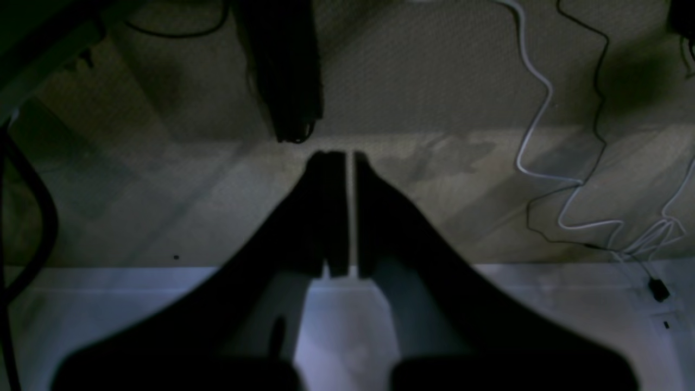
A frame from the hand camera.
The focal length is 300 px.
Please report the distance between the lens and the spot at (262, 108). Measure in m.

0.659 m

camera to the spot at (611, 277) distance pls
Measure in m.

1.165 m

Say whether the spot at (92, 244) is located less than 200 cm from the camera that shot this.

Yep

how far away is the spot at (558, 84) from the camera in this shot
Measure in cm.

60.1 cm

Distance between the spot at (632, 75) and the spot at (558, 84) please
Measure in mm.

142 mm

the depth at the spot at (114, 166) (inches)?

30.9 in

